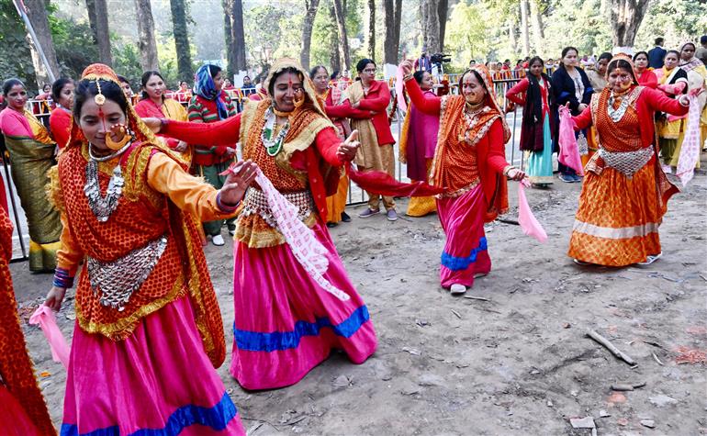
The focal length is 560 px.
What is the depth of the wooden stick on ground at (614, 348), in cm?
378.1
